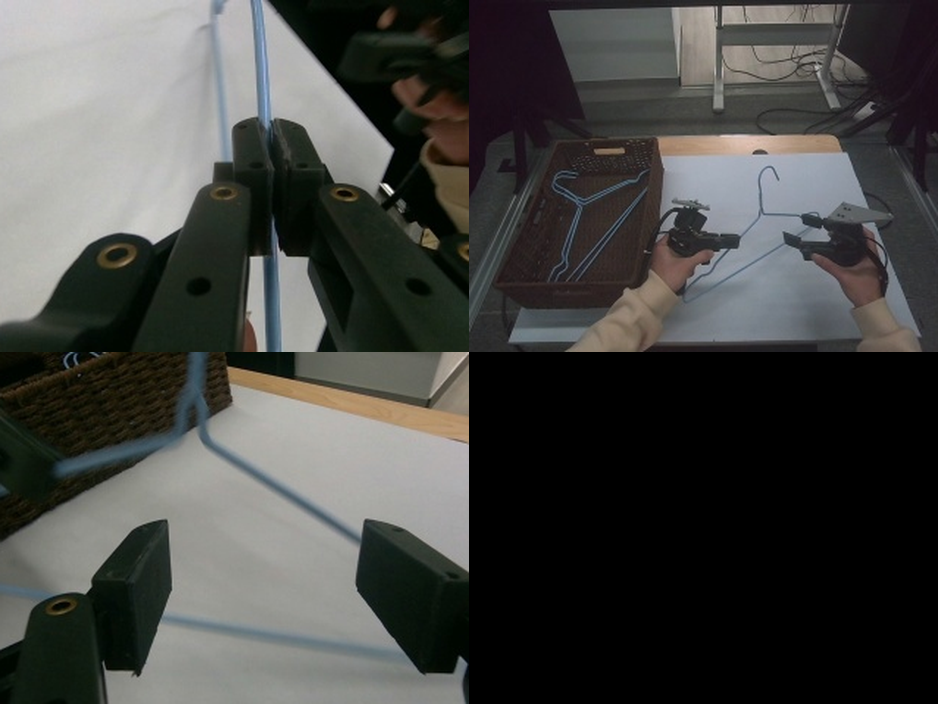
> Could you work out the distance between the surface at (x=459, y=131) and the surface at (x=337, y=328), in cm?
22.8 cm
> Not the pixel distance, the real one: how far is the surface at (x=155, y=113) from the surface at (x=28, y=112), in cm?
8.3 cm
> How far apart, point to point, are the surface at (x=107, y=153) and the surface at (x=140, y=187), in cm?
3.1 cm
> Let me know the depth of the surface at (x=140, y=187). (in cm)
21.8 cm
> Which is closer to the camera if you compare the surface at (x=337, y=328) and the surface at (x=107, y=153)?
The surface at (x=337, y=328)
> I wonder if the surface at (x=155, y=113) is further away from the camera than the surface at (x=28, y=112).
Yep
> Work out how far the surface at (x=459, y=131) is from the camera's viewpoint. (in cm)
23.2 cm
